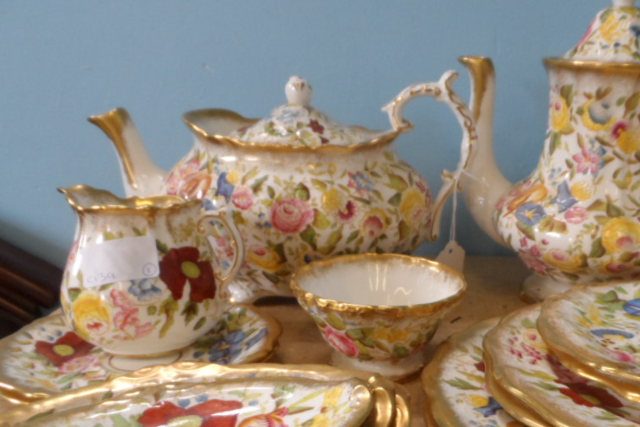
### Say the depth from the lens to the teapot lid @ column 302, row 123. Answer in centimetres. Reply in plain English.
Looks like 53.3 cm.

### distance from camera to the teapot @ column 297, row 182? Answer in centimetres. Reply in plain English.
The camera is 51.8 cm from the teapot @ column 297, row 182.

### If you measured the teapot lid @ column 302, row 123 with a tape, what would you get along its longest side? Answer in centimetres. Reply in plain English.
It comes to about 9.9 cm.

